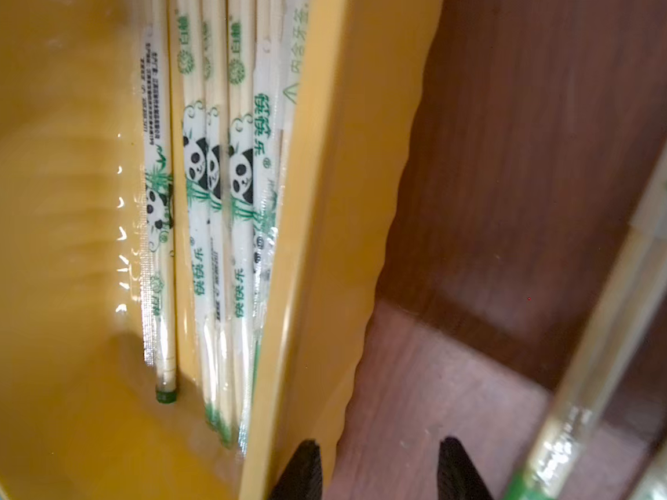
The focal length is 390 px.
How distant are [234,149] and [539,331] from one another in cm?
11.6

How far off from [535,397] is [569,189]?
55mm

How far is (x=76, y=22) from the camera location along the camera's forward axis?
16.9 cm

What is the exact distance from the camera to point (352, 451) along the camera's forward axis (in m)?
0.15

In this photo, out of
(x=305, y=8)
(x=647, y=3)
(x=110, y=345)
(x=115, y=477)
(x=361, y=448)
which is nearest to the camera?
(x=647, y=3)

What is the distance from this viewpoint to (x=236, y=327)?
0.550 ft

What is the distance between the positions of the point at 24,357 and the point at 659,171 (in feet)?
0.81

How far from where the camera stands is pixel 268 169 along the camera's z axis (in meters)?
0.14

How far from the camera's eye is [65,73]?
17.4cm

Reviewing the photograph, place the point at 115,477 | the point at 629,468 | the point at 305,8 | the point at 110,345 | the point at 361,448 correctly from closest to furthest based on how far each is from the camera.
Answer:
the point at 629,468 < the point at 305,8 < the point at 361,448 < the point at 115,477 < the point at 110,345

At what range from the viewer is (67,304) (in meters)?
0.20

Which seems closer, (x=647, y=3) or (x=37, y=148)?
(x=647, y=3)

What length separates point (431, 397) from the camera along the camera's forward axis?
12.2 cm

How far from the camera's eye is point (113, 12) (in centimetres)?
17.4

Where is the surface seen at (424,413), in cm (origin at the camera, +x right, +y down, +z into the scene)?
(3.0, 5.0, 12.5)

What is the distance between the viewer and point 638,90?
0.08 meters

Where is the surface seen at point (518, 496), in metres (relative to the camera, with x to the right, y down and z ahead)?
(0.055, 0.068, 0.110)

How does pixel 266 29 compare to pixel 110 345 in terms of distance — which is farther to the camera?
pixel 110 345

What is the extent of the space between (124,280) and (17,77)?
0.09m

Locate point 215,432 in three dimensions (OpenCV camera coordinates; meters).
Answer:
(-0.053, 0.079, 0.193)

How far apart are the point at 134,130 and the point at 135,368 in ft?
0.37

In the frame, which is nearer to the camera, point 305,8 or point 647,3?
point 647,3
